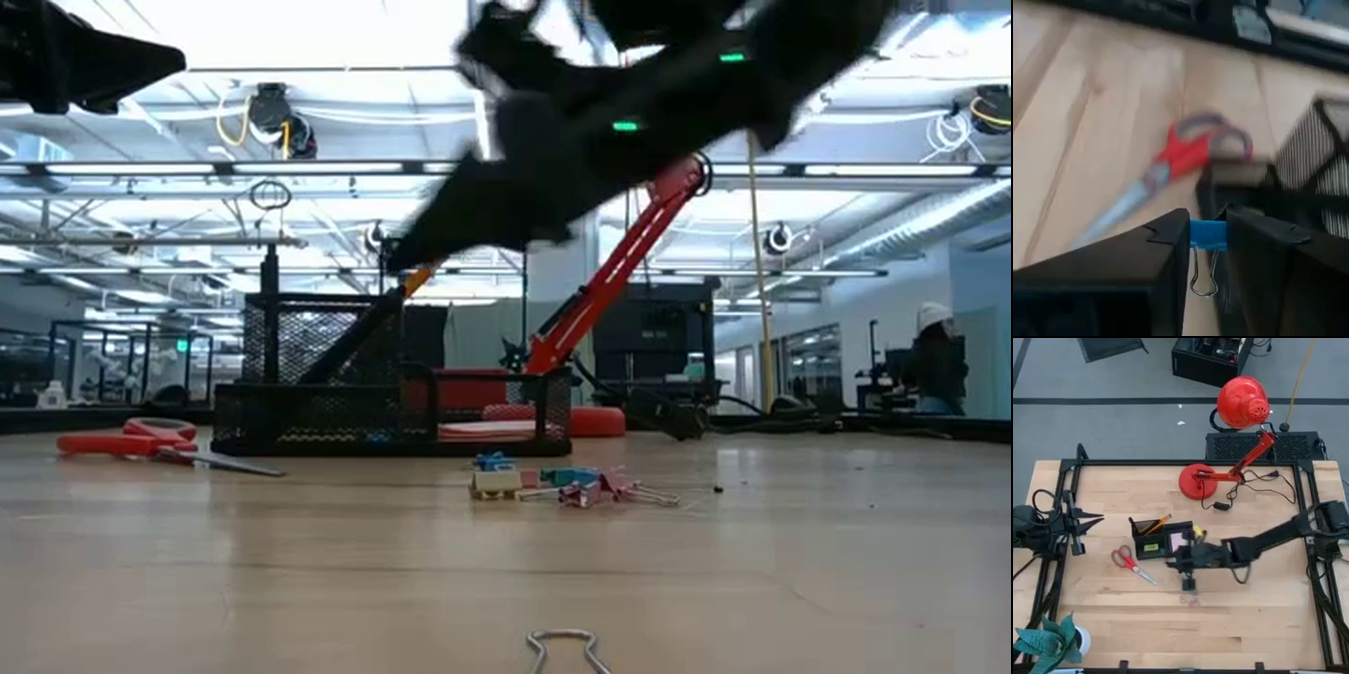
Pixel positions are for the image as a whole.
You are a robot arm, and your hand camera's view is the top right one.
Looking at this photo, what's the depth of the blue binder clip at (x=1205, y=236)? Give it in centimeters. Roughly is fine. about 10 cm
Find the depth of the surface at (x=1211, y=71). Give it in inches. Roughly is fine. about 14 in
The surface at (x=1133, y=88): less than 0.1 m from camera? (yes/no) no
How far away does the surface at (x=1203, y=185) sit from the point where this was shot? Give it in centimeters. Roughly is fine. about 24 cm
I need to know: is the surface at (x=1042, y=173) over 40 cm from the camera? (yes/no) no
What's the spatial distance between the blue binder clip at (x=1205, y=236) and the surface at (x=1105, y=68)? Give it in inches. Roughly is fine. about 11 in
